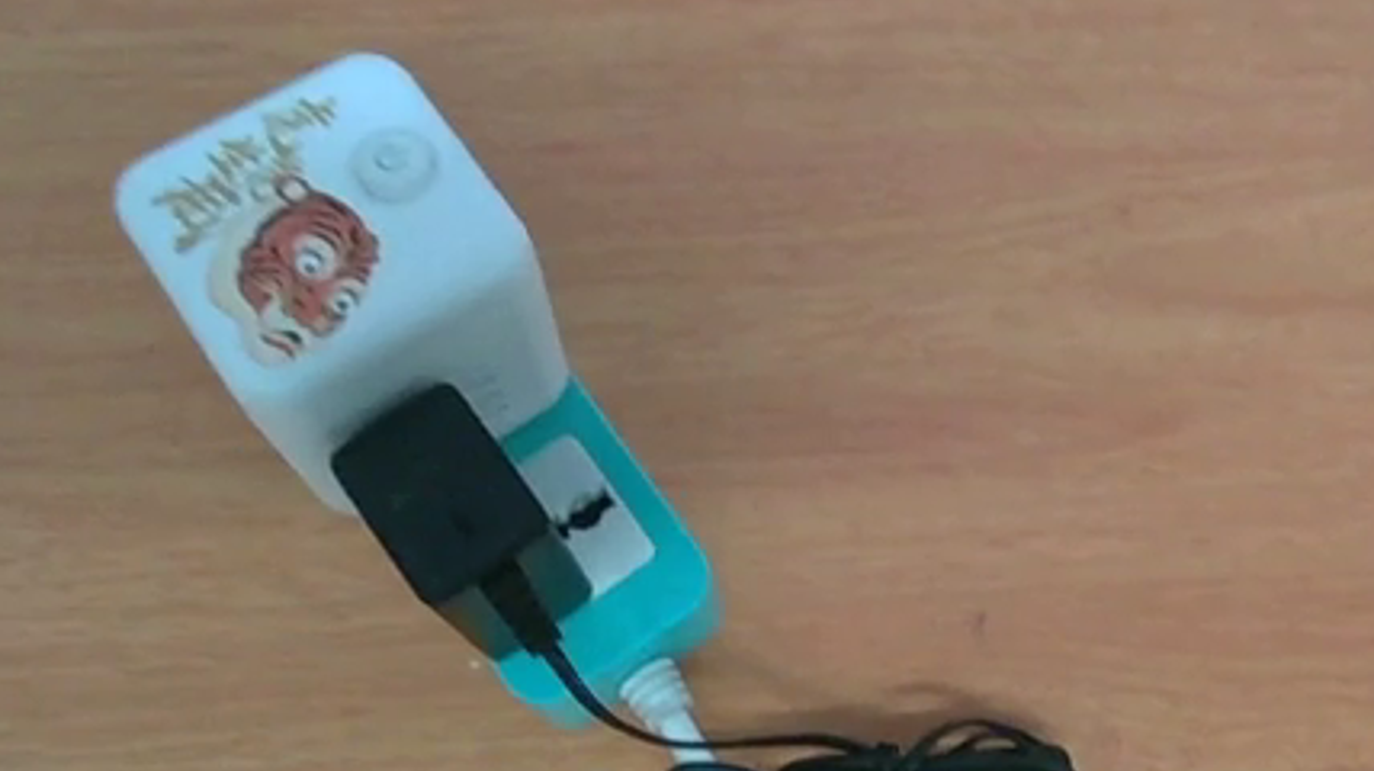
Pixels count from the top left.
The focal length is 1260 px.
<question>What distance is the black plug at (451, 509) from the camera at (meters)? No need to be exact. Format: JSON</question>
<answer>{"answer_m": 0.21}</answer>
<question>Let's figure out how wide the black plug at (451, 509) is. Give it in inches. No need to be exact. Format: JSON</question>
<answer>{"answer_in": 1}</answer>
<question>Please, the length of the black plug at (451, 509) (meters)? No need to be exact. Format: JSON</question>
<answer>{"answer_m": 0.05}</answer>
